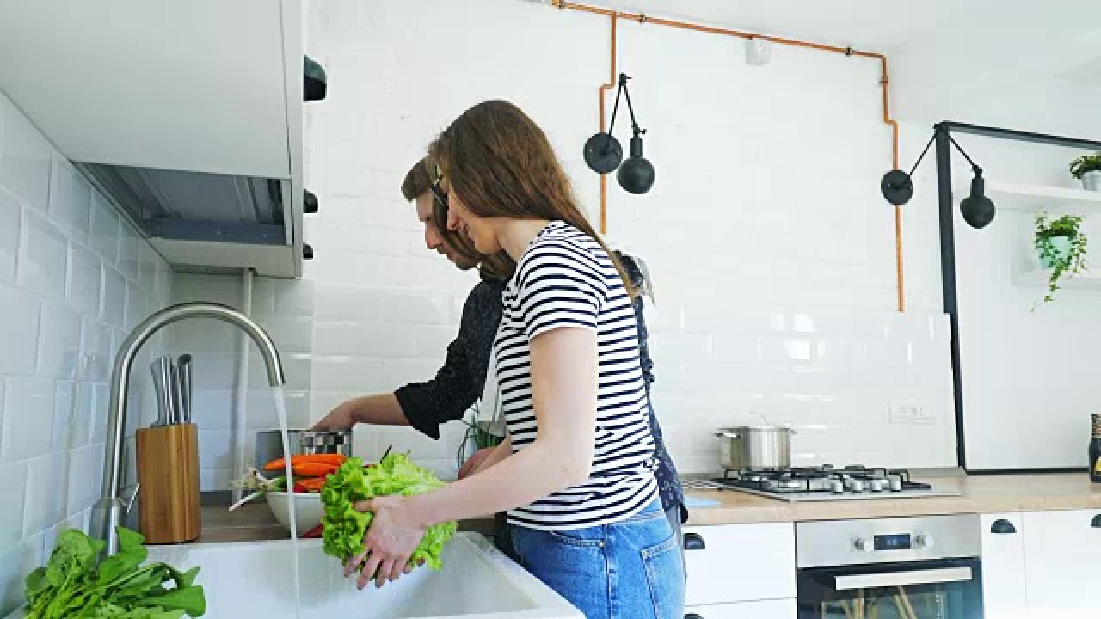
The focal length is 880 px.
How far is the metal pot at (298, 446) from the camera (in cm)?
206.4
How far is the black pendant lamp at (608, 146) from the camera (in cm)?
241.8
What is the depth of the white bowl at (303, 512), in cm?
160.4
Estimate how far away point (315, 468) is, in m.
1.681
